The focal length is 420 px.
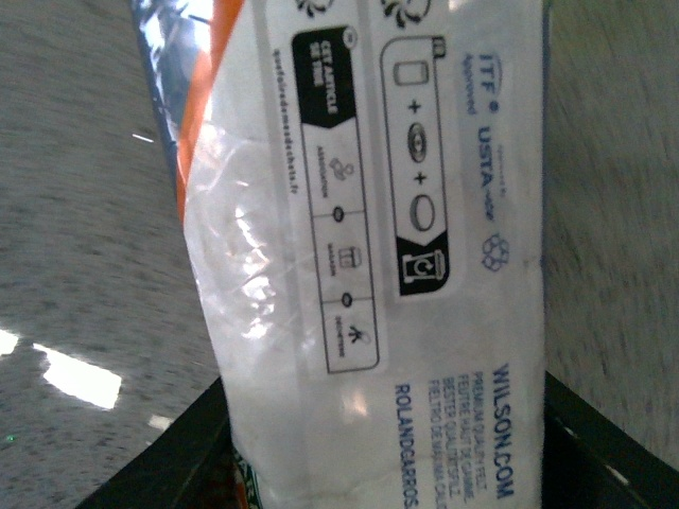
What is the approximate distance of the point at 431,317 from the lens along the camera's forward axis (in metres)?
0.063

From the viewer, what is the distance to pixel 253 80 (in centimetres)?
6.0

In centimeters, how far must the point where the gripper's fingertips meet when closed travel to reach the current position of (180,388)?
9.1

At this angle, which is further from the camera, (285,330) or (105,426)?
(105,426)

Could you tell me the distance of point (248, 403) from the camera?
6.6 centimetres

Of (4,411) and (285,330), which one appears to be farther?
(4,411)

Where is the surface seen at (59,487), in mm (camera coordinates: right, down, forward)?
(-110, 89, 164)

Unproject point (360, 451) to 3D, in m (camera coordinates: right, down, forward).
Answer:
(0.003, 0.029, 0.064)

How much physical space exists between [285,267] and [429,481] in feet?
0.129

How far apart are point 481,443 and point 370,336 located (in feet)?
0.077

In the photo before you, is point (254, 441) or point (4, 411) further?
point (4, 411)

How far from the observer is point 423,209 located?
0.202 feet

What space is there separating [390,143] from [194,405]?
0.054 metres

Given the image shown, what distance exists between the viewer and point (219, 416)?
0.069 metres

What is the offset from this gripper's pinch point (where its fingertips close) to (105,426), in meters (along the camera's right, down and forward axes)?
(-0.098, 0.042, 0.060)

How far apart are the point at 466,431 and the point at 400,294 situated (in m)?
0.023

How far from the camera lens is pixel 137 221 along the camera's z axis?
0.521 feet

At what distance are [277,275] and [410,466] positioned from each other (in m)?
0.035

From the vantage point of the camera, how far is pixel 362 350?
63mm

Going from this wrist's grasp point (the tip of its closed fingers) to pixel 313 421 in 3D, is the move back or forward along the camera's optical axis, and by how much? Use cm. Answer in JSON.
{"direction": "back", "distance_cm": 3.5}

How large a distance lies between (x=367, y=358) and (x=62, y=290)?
14.6 cm

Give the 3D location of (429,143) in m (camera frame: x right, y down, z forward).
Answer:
(0.013, -0.017, 0.061)

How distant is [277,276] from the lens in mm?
63

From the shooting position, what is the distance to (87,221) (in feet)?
0.522

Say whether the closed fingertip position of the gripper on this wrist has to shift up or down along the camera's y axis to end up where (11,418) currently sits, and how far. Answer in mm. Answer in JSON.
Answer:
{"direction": "down", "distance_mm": 39}
